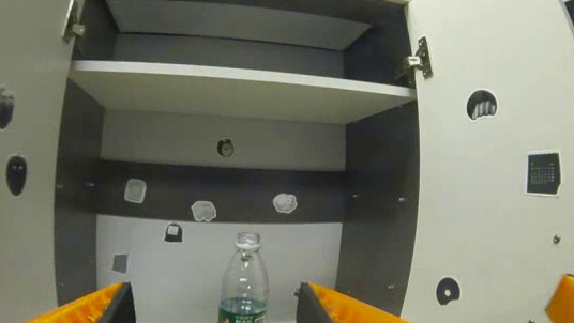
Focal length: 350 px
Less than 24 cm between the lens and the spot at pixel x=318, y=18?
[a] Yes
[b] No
b
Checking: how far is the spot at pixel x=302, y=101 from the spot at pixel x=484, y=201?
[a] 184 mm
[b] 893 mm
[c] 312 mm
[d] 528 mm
c
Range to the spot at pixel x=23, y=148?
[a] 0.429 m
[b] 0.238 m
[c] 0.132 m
b
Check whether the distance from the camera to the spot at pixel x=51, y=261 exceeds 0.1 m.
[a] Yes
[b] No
a
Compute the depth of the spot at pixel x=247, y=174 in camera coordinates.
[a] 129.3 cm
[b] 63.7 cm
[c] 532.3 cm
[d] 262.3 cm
b
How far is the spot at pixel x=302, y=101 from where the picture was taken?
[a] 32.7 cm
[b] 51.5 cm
b
